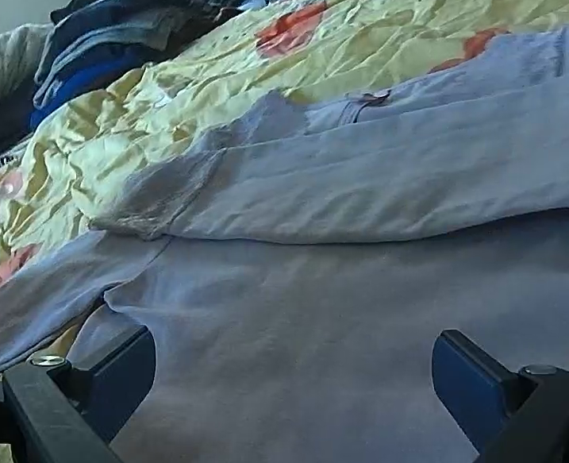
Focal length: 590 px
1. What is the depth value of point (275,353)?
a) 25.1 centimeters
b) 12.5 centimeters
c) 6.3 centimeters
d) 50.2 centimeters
a) 25.1 centimeters
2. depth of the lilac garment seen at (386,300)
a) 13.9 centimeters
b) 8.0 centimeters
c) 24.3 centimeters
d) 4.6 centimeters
c) 24.3 centimeters
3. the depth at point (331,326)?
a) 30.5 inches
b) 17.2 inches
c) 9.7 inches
c) 9.7 inches
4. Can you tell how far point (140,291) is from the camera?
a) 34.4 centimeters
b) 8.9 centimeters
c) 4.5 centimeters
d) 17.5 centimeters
a) 34.4 centimeters
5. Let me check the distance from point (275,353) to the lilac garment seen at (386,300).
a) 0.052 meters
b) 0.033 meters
a) 0.052 meters
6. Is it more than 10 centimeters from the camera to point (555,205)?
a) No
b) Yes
b) Yes
